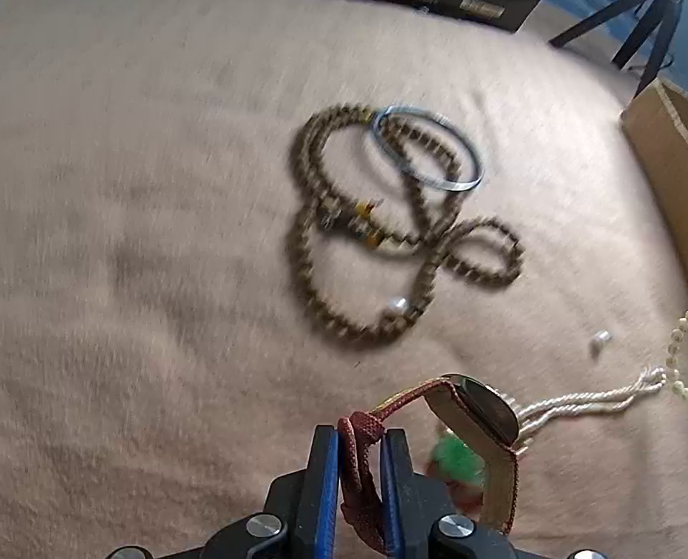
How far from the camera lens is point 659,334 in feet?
0.776

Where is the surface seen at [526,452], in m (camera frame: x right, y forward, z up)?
(0.085, 0.180, -0.078)

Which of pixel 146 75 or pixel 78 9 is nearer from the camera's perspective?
pixel 146 75

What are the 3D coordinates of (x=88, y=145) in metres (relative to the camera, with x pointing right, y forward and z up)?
(-0.138, 0.204, 0.076)

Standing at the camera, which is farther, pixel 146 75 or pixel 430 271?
pixel 146 75

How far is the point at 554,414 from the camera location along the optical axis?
7.56 inches

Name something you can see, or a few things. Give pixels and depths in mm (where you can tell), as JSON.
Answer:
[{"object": "brown bead necklace", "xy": [391, 235]}, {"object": "watch", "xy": [479, 411], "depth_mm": 124}, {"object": "metal bangle", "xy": [426, 148]}]

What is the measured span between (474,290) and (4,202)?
250 millimetres

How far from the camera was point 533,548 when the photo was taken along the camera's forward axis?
160 millimetres

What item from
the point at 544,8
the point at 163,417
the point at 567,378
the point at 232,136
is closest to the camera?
the point at 163,417

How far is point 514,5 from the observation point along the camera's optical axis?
1.145 ft

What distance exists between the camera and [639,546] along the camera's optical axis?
6.60 inches

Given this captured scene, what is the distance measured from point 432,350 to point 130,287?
0.449 ft

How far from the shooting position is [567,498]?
0.570 feet

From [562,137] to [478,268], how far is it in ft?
0.570

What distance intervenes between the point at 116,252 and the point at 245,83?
5.24 inches

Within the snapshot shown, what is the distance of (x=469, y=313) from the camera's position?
207 mm

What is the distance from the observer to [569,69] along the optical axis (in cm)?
38.2
